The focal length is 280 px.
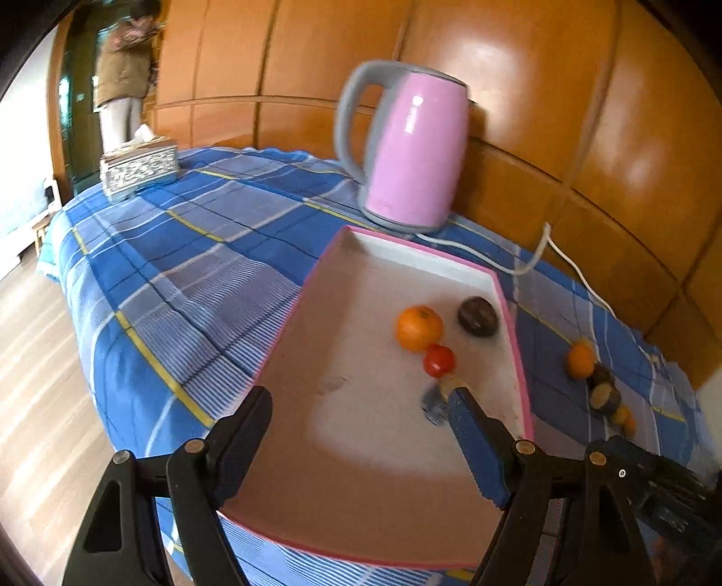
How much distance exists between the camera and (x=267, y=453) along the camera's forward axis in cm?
15.0

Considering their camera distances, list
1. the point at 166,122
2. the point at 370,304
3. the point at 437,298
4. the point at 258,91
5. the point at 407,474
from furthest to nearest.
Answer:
the point at 166,122 → the point at 258,91 → the point at 437,298 → the point at 370,304 → the point at 407,474

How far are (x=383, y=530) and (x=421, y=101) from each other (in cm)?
42.6

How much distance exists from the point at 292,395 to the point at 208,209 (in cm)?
34.5

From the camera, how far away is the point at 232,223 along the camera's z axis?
0.343m

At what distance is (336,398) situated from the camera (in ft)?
0.616

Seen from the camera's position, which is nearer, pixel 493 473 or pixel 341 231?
pixel 493 473

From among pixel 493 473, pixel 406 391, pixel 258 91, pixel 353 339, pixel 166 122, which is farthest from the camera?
pixel 166 122

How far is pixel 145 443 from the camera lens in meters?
0.142

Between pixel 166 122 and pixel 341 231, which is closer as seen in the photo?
pixel 341 231

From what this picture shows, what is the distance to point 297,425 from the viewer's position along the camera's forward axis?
167 millimetres

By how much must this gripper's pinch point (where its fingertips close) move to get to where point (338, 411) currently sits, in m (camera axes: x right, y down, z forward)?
(-0.013, 0.032, 0.051)

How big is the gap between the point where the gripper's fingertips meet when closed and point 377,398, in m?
0.070

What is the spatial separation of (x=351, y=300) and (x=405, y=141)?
0.226 metres

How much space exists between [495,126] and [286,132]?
509mm

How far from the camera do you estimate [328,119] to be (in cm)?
53.3

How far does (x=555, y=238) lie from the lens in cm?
43.5

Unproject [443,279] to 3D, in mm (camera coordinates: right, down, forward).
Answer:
(101, -41, 316)

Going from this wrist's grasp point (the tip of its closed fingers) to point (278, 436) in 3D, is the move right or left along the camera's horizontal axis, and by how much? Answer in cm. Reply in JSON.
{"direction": "left", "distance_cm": 5.1}

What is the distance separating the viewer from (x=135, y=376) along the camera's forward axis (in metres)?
0.164

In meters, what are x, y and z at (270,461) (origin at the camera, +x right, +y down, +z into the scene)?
(-0.054, 0.090, 0.147)

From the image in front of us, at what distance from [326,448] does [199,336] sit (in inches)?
5.24

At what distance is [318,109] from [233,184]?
0.291 m

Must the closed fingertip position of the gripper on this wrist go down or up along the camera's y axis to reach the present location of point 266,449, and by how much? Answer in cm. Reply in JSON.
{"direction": "down", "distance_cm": 5.0}

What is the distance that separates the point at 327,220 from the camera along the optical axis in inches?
14.94

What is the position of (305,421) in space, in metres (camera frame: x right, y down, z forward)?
(-0.035, 0.071, 0.171)
